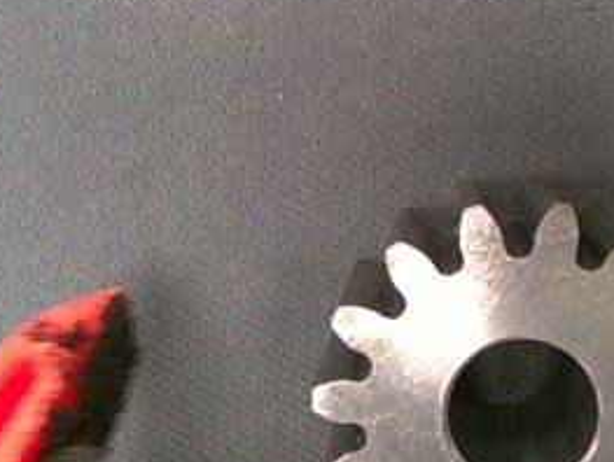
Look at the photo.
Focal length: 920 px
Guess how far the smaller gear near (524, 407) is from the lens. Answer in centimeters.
11.5

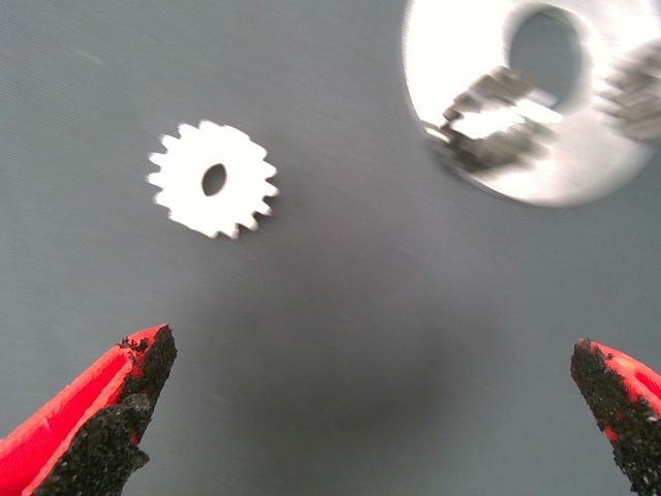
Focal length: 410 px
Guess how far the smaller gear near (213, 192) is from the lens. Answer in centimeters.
17.0

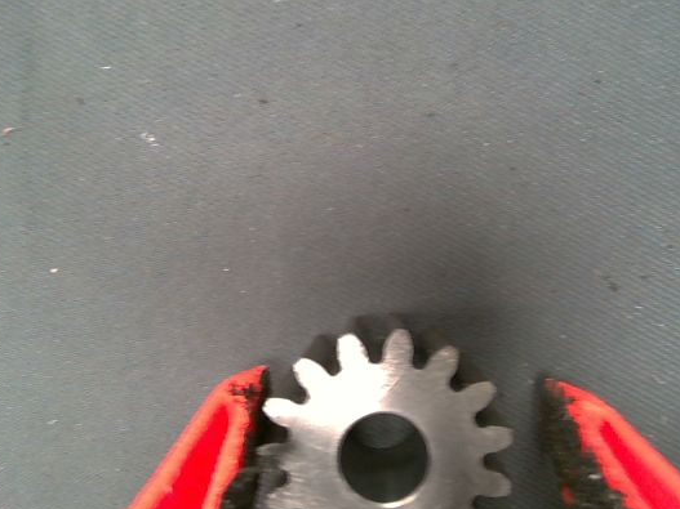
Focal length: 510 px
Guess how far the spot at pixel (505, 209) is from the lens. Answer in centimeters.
10.5

